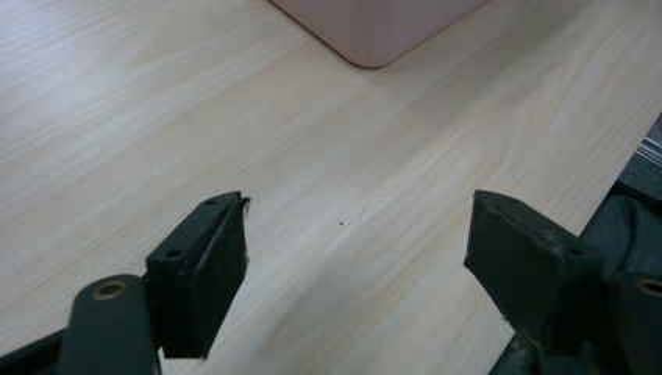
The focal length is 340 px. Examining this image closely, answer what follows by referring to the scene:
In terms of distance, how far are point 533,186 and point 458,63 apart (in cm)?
9.5

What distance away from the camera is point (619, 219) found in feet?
0.906

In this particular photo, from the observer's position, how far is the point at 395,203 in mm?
165

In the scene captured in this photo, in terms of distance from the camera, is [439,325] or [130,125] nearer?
[439,325]

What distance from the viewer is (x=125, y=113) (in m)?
0.183

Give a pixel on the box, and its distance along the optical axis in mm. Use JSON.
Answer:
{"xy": [375, 25], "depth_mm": 181}

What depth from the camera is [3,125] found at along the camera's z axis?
0.174 m

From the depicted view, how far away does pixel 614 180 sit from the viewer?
18.1cm

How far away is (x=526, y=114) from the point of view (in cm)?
20.1

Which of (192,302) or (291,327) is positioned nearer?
(192,302)

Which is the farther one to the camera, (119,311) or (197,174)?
(197,174)

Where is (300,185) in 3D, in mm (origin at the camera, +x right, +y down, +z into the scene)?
(-15, -1, 167)

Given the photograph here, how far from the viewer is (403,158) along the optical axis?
179 millimetres

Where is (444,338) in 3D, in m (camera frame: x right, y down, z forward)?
(0.045, 0.060, 0.136)

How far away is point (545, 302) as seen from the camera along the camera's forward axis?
0.069m

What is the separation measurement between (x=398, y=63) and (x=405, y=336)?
0.162 metres

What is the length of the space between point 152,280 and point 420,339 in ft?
0.353

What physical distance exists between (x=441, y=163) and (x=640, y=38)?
8.12 inches
